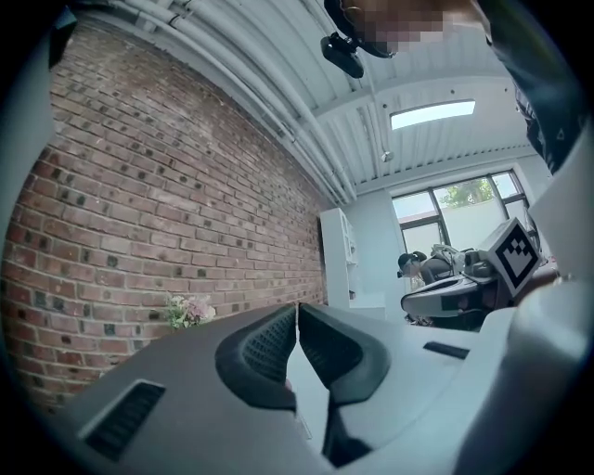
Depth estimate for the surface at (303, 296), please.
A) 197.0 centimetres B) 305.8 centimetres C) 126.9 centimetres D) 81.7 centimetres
C
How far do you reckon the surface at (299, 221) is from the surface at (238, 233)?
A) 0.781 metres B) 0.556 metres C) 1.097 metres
A
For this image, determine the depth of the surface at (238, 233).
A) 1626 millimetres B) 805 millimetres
B
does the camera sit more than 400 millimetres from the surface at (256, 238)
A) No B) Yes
B
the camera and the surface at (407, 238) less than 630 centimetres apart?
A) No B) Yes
B
